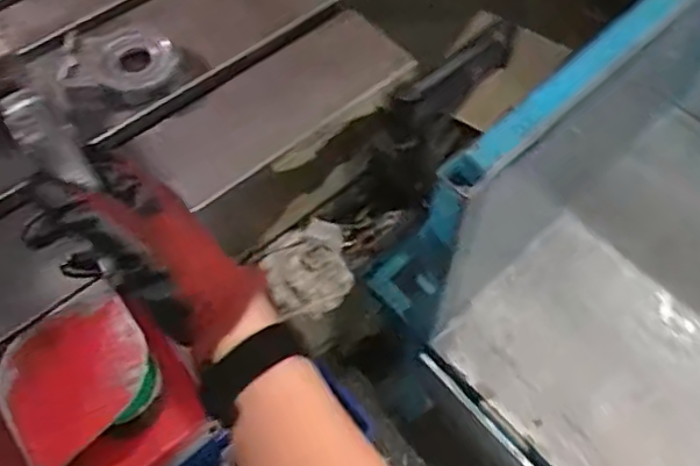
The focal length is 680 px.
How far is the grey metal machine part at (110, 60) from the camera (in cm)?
76.6
